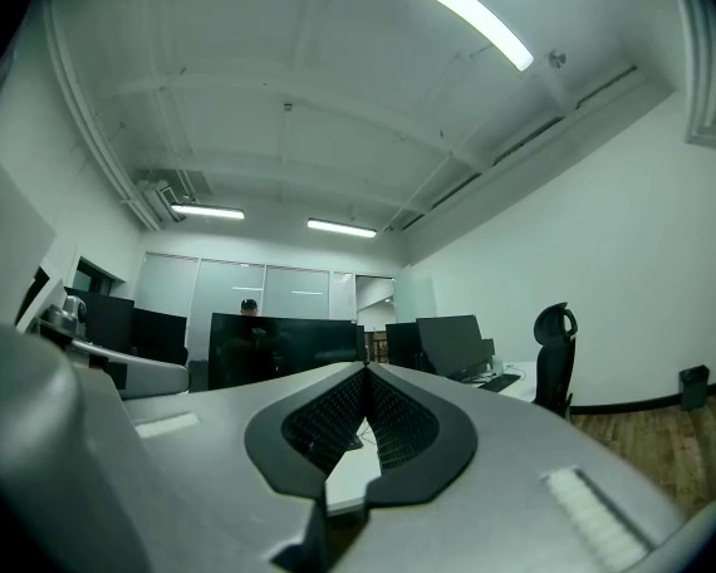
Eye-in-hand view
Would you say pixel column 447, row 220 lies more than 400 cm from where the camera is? no
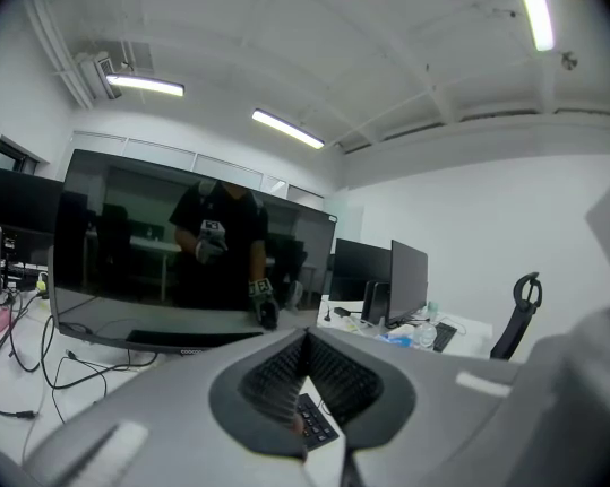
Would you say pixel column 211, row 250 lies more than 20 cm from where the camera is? yes
